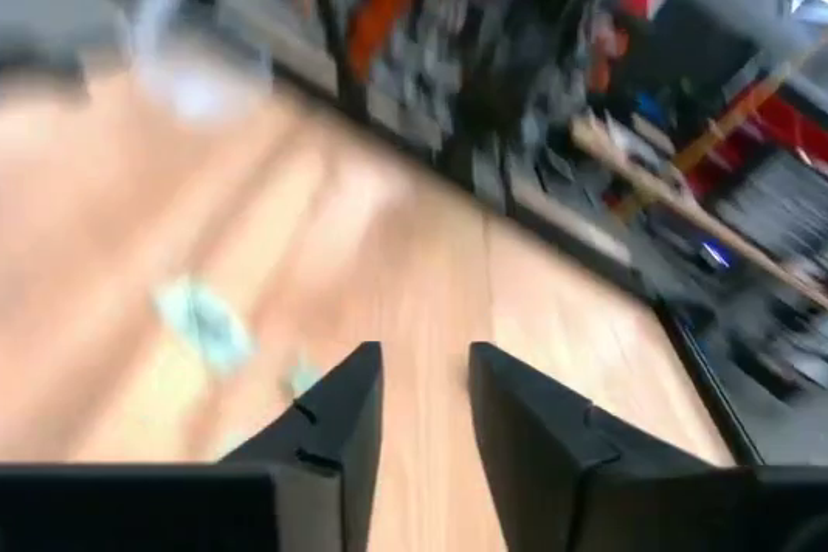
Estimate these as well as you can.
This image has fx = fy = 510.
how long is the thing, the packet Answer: 0.063 m
